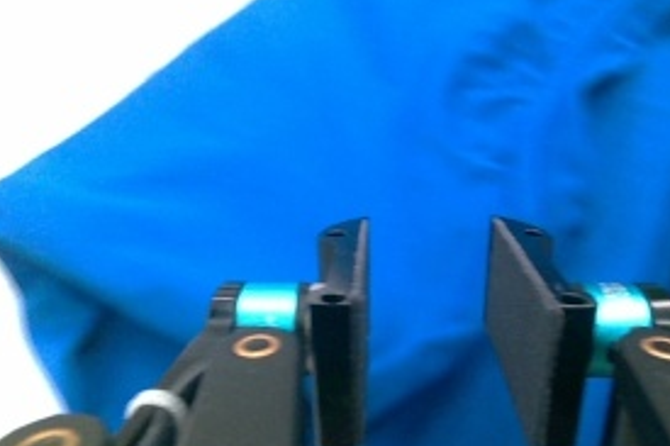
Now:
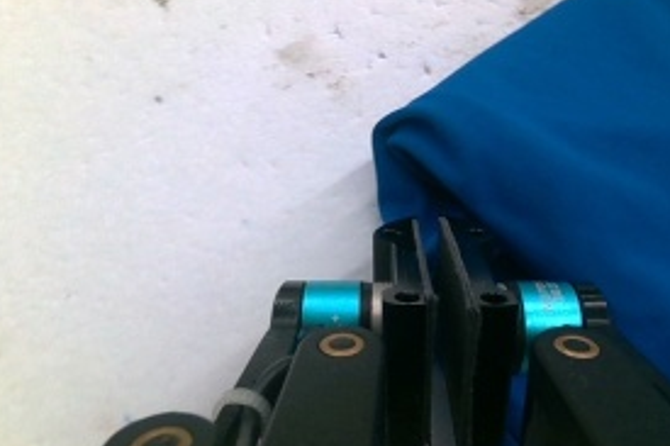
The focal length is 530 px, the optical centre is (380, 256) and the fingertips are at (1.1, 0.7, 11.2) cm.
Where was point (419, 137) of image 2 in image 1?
out of view
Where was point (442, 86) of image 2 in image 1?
[23, 172]
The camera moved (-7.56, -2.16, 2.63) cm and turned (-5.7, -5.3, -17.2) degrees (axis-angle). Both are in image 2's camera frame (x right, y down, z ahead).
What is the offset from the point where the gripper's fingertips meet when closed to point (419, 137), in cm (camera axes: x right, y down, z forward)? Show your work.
Match in image 1: out of view, so can't triangulate
Estimated depth ≈ 10.1 cm
Right of the camera = (x - centre x) · depth / focal length = (419 - 380) · 10.1 / 530 = 0.7 cm
Down from the camera = (y - centre y) · depth / focal length = (137 - 256) · 10.1 / 530 = -2.3 cm
From the fingertips = (right, down, depth) - fingertips = (0.7, -2.3, 10.1) - (1.1, 0.7, 11.2) = (-0.4, -3.0, -1.1) cm
Between the fingers? no
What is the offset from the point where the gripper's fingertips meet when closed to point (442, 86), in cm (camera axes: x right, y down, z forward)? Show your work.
Match in image 1: (23, 172)
Lens distortion: small
Without the rotation = (23, 172) rotated by (5.7, 5.3, 17.2) degrees = (127, 30)
Parallax in x = 127 - 442 = -315 px
Pixels from centre = 127 - 380 = -253 px
Depth = (focal length · move right - pixels from centre · move ahead) / parallax = (530 · (-7.56) - (-253) · 2.63) / (-315) = (-4006.8 - (-665.39)) / (-315) = -3341.41 / (-315) = 10.6 cm
Right of the camera = (x - centre x) · depth / focal length = (442 - 380) · 10.6 / 530 = 1.2 cm
Down from the camera = (y - centre y) · depth / focal length = (86 - 256) · 10.6 / 530 = -3.4 cm
From the fingertips = (right, down, depth) - fingertips = (1.2, -3.4, 10.6) - (1.1, 0.7, 11.2) = (0.1, -4.1, -0.6) cm
Between the fingers? no
